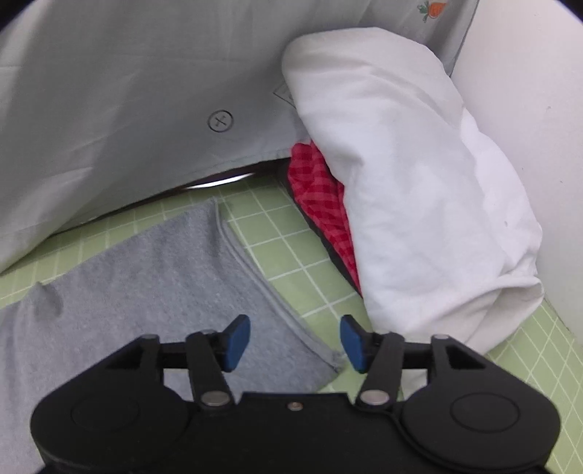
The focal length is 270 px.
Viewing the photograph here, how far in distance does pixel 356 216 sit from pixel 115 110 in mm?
235

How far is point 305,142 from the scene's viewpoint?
0.280 metres

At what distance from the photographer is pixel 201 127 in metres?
0.269

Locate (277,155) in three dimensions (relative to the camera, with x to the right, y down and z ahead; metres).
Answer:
(-0.024, -0.113, 0.299)

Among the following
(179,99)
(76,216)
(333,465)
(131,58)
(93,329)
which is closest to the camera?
(333,465)

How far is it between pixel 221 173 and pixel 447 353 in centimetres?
33.0

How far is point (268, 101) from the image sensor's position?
28.1cm

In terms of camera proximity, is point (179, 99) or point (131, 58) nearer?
point (131, 58)

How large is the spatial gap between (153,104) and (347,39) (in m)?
0.205

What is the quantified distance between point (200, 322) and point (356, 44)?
0.306 m

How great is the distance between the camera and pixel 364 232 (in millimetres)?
190

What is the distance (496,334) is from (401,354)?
6.51 inches

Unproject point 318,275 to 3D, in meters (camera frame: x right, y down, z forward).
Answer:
(0.020, 0.022, 0.263)

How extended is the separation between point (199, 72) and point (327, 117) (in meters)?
0.131

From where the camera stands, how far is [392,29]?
237 mm

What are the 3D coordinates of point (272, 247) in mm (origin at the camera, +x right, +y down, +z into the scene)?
(-27, -7, 284)

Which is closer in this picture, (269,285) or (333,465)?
(333,465)

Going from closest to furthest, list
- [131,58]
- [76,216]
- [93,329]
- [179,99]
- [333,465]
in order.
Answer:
[333,465], [131,58], [93,329], [179,99], [76,216]

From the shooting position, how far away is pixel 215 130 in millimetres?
282

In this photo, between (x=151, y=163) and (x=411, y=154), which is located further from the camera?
(x=151, y=163)

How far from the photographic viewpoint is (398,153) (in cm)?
19.3

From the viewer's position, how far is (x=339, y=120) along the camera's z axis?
20.5 centimetres

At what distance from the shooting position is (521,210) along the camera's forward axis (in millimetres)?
215
